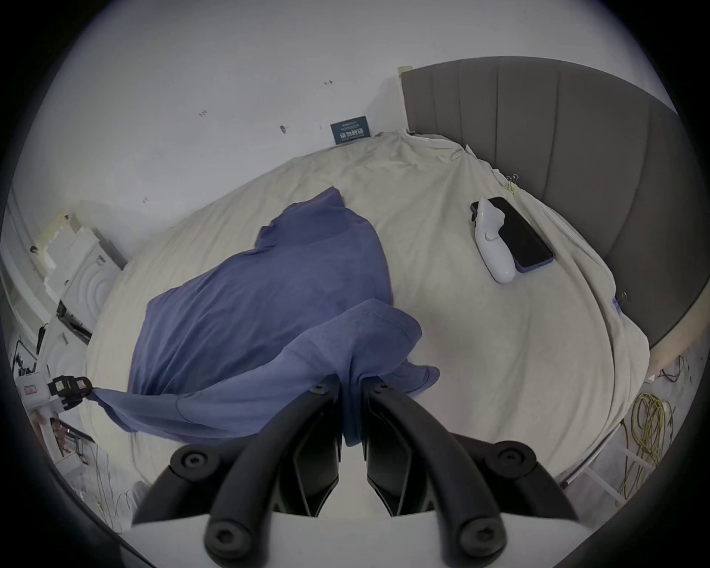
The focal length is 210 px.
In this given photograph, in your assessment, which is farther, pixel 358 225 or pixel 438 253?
pixel 358 225

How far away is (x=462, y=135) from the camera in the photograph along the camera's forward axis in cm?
42.9

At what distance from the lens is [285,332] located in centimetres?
26.5

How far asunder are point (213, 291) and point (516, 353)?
50.2 cm

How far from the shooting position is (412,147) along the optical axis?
0.56 meters

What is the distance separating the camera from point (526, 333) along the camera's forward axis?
0.614ft

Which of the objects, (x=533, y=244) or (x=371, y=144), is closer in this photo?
(x=533, y=244)

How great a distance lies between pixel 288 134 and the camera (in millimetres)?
814

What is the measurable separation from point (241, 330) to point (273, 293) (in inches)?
3.02

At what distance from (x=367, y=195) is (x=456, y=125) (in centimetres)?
35.9

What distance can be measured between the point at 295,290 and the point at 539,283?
35.1 centimetres

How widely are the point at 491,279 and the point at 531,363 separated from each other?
0.397ft

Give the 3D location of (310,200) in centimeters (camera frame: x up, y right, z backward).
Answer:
(19.2, -10.4, -45.2)

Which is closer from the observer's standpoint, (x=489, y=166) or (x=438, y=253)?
(x=438, y=253)

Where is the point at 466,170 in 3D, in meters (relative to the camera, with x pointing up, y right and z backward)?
(0.257, 0.249, -0.387)

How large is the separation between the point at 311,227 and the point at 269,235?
9.6cm

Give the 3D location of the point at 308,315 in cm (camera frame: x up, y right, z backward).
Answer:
(-4.1, -6.2, -27.3)

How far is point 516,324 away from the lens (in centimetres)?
19.8

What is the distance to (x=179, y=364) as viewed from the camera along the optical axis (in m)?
0.27

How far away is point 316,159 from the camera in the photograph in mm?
749

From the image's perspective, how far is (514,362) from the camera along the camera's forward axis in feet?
0.57

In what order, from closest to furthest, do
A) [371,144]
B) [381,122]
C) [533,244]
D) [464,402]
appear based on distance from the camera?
[464,402] < [533,244] < [371,144] < [381,122]

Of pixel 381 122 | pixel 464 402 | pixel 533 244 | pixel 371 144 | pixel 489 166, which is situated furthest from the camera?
pixel 381 122
